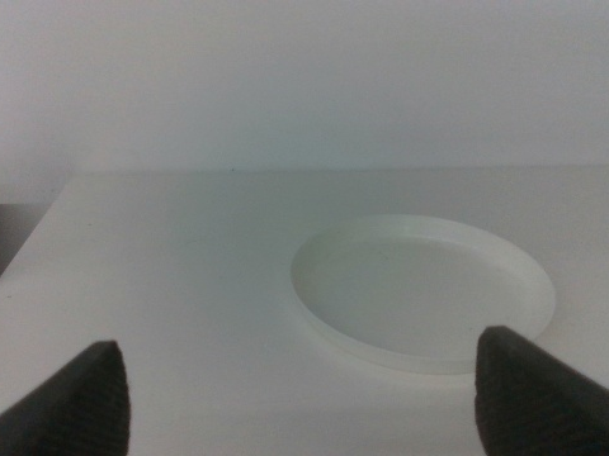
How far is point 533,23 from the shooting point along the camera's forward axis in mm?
575

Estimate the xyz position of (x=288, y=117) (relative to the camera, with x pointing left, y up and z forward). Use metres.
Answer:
(0.017, 0.118, 0.612)

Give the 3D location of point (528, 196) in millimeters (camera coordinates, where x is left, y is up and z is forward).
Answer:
(-224, 31, 580)

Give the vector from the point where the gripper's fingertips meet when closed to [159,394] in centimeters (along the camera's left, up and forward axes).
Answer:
(8.6, -6.7, 21.2)

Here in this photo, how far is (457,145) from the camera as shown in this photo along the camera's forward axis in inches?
24.93

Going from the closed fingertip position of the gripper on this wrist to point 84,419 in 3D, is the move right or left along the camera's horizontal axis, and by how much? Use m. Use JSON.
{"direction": "left", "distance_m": 0.038}

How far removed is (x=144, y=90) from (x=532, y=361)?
1.835 feet

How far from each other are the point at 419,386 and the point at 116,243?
0.941ft

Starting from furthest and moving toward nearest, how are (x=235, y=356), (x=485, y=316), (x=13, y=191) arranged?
(x=13, y=191)
(x=485, y=316)
(x=235, y=356)

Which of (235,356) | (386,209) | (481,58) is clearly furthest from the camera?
(481,58)

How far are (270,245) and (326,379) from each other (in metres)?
0.171

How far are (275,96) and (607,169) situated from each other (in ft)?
1.235

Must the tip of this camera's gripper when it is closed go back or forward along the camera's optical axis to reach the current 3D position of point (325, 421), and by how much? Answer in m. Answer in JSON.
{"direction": "forward", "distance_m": 0.196}

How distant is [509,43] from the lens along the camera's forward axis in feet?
1.914

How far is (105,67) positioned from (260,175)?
192 mm

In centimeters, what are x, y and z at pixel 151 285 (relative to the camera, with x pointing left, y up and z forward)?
(11.6, -4.4, 43.2)

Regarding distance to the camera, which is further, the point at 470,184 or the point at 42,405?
the point at 470,184

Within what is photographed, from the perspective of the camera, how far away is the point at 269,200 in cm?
57.1

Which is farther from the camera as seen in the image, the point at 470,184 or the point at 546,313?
the point at 470,184

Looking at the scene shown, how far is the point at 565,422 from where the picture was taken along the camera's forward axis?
8.5 cm

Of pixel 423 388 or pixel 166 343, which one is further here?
pixel 166 343

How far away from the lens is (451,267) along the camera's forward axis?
0.449 meters

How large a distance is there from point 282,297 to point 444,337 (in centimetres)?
11.8

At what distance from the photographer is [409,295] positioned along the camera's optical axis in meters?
0.415

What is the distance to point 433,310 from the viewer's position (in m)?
0.399

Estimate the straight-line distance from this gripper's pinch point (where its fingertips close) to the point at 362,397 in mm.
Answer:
225

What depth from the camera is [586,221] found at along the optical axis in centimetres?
53.0
